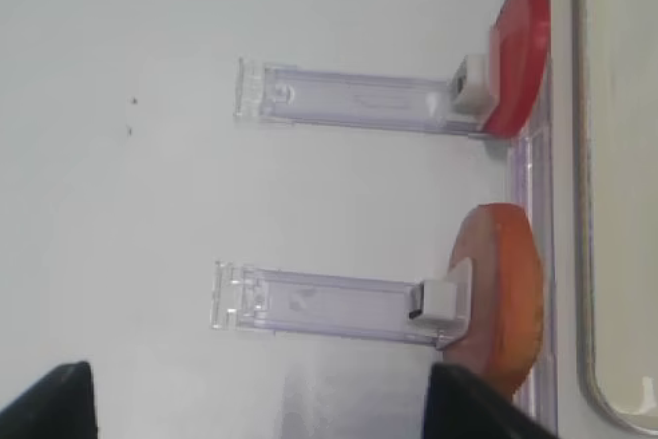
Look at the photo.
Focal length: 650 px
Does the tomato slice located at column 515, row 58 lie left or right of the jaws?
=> Right, as far as I can tell.
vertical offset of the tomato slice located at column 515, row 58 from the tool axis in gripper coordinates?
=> It's 1.3 inches up.
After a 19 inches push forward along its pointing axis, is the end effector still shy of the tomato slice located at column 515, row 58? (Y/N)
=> N
